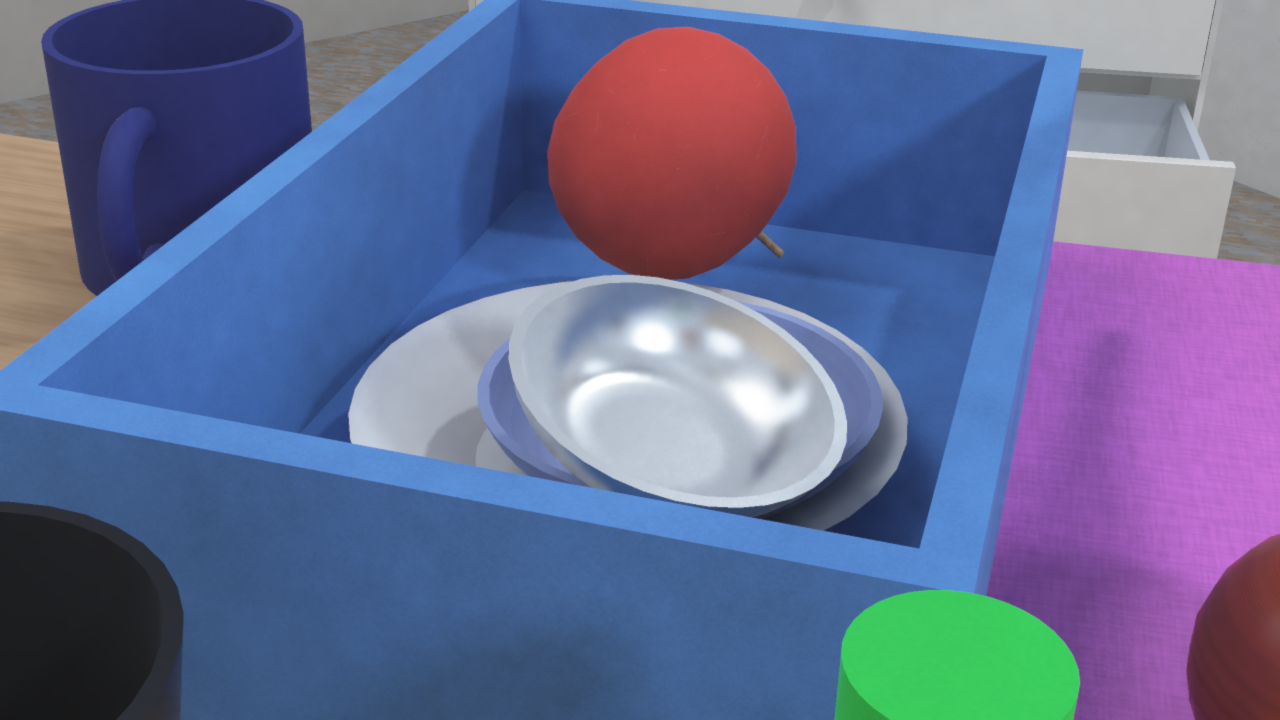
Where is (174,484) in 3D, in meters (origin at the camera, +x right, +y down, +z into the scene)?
(-0.091, 0.024, 0.318)

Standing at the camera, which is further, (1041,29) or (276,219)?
(1041,29)

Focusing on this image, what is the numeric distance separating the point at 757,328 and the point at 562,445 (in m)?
0.08

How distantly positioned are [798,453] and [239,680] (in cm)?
13.4

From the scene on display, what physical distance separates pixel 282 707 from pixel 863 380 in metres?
0.17

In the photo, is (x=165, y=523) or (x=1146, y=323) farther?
(x=1146, y=323)

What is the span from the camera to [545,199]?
59.2 cm

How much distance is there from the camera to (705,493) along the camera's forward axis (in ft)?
1.22

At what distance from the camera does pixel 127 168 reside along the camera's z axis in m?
0.46

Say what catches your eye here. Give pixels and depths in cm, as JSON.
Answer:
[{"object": "mug", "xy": [167, 116], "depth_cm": 48.5}]

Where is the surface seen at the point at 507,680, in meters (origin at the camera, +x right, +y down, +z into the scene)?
(-0.026, 0.062, 0.316)

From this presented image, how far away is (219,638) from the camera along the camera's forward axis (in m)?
0.33

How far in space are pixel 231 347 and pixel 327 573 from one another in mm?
108

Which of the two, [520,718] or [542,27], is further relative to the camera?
[542,27]

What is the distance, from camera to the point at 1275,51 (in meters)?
2.89

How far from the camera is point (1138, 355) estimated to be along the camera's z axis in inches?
19.87

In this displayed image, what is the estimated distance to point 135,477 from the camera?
0.32m

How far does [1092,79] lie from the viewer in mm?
1800
